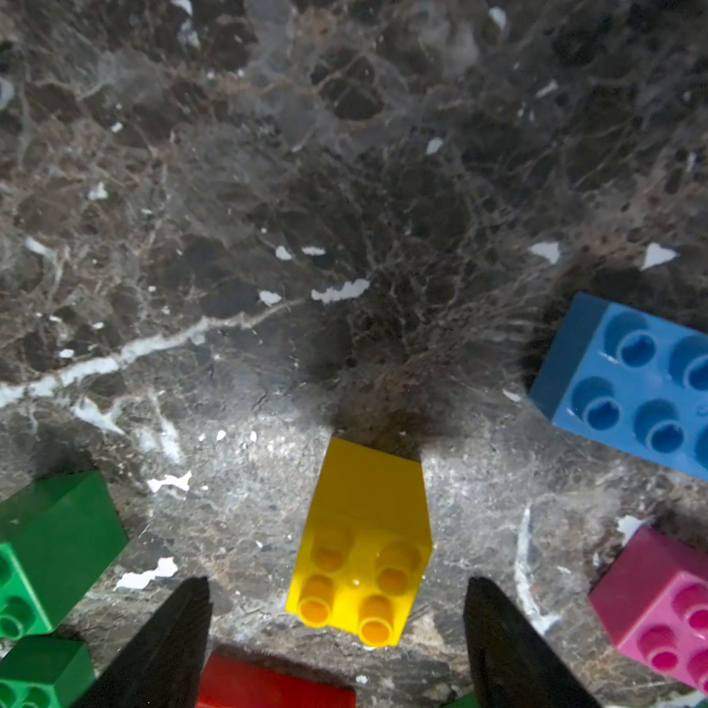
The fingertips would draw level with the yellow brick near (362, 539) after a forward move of 0.8 centimeters.
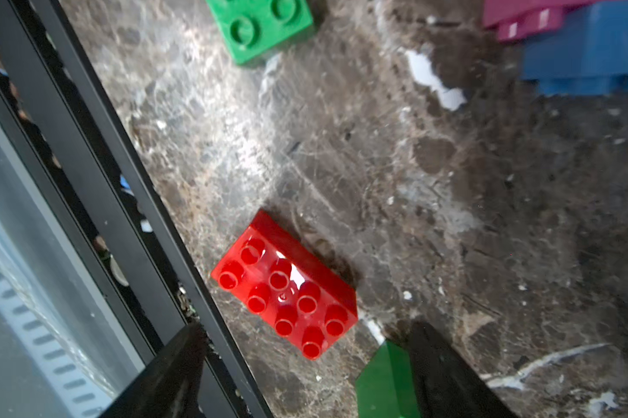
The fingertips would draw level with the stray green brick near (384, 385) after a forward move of 1.7 centimeters.
